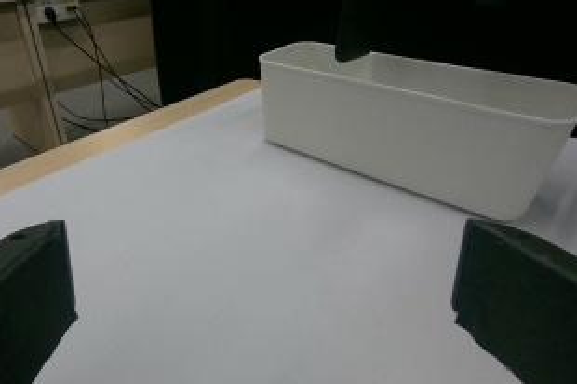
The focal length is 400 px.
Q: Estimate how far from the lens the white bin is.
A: 32.0cm
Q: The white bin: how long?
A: 25.7cm
